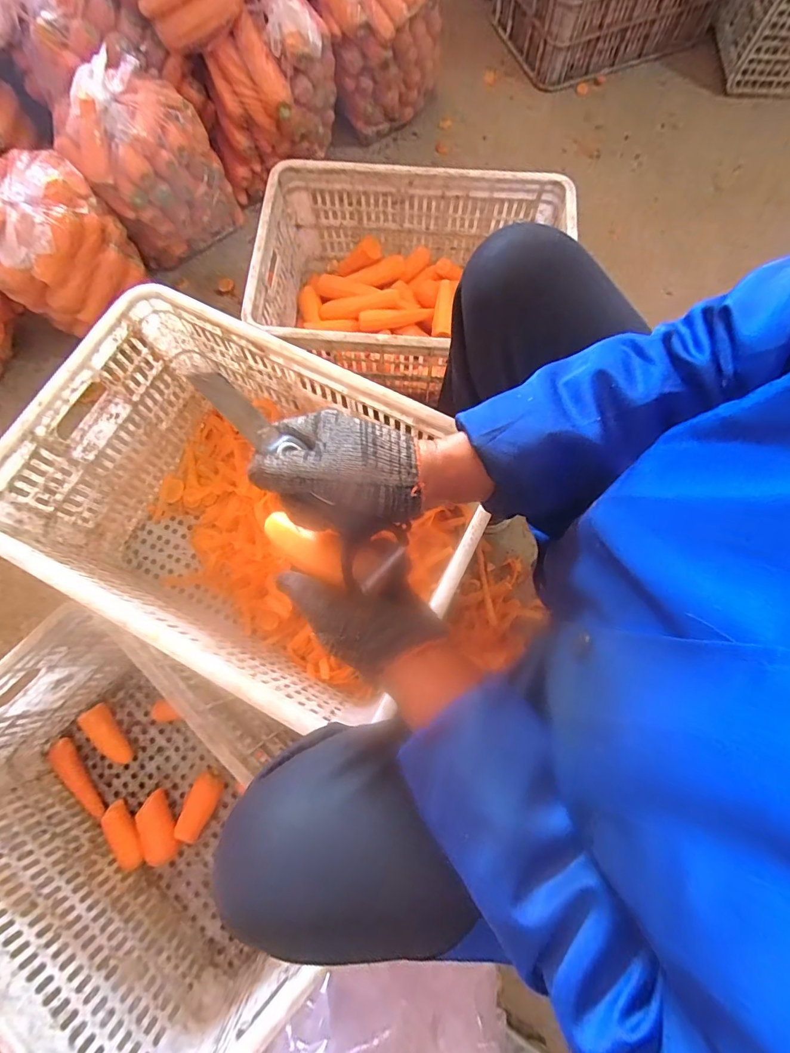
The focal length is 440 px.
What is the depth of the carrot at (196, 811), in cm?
70.1
